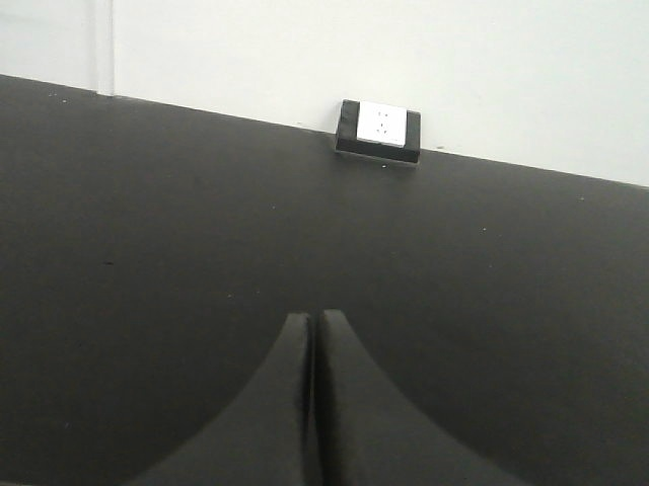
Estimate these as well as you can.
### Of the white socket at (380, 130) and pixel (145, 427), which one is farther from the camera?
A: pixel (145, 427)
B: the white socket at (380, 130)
B: the white socket at (380, 130)

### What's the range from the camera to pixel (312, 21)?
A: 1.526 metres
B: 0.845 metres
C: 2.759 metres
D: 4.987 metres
B: 0.845 metres

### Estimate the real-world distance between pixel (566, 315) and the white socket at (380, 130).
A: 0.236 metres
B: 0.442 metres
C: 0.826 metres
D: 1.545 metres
B: 0.442 metres

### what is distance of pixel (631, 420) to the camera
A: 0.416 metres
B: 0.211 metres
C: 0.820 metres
A: 0.416 metres

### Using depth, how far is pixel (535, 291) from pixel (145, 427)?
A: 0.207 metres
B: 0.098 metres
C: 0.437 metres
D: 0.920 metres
C: 0.437 metres

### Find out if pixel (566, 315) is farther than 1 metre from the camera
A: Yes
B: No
B: No

